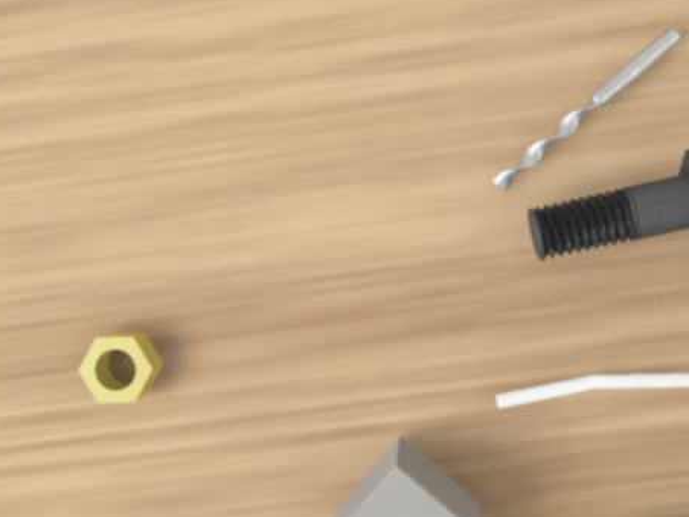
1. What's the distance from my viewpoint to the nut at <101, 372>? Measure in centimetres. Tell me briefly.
Roughly 25.2 cm.
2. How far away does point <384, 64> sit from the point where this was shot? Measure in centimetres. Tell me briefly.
It's 24.5 cm away.
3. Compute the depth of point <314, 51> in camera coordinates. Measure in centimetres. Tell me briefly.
The depth is 24.7 cm.
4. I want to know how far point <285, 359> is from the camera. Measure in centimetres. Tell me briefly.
Looks like 25.2 cm.
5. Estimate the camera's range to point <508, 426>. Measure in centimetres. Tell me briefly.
Looks like 24.6 cm.
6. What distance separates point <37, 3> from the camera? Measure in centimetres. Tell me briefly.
It's about 25.5 cm away.
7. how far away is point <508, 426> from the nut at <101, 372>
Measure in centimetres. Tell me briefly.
They're about 12.4 cm apart.
